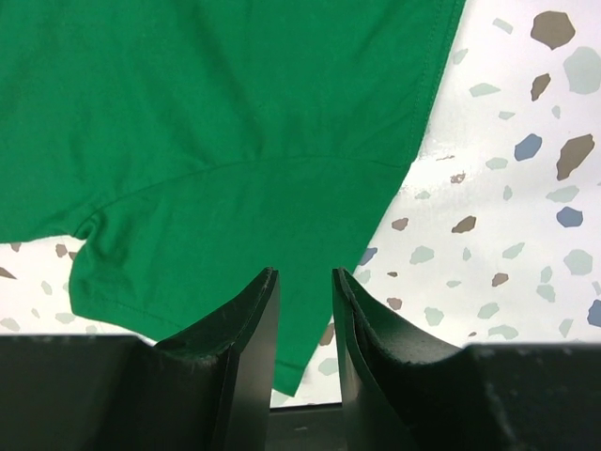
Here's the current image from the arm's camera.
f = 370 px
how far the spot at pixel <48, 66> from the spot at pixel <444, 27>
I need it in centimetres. approx 21.4cm
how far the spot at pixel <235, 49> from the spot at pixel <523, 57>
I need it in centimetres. approx 14.9cm
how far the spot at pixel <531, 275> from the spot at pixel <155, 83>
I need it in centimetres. approx 25.0cm
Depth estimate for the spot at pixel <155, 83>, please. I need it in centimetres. That's 20.1cm.
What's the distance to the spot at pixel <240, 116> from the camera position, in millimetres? Close to 205mm.
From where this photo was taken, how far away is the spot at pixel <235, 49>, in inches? That's 7.6in.
